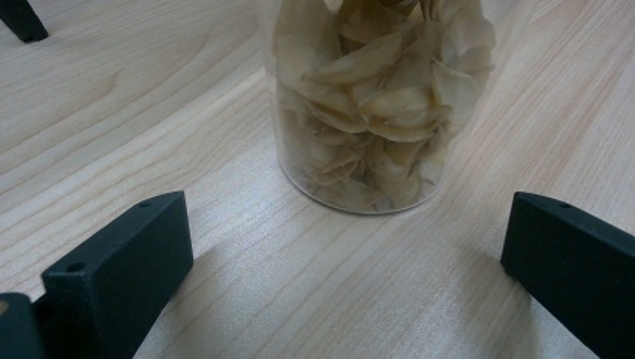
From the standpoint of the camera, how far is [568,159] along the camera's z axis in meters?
0.14

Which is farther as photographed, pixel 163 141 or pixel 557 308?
pixel 163 141

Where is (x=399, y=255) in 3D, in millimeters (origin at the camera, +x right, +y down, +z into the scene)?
(28, 26, 110)

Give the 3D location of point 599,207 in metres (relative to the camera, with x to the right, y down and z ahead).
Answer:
(0.107, 0.011, 0.121)

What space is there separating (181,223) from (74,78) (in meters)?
0.14

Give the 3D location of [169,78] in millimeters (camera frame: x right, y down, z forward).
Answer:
(-76, -53, 169)

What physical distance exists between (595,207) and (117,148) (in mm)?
192

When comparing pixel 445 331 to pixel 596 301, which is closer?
pixel 596 301

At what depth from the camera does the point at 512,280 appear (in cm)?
10.0

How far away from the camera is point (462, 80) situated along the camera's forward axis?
8.3cm

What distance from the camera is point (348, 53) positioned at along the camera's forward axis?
0.08m

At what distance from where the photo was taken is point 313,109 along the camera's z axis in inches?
3.19

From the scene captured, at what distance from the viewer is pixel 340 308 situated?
98mm

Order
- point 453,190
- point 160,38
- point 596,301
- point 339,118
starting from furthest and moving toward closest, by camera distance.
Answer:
point 160,38
point 453,190
point 339,118
point 596,301

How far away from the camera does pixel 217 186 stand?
126 millimetres

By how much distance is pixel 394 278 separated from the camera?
104 mm

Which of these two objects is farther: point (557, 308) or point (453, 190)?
point (453, 190)

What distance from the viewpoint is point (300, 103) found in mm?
81

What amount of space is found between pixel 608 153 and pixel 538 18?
4.90 inches

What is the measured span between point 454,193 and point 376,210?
0.03 metres

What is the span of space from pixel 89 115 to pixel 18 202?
0.05 m

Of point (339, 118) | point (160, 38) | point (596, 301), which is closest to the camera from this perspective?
point (596, 301)
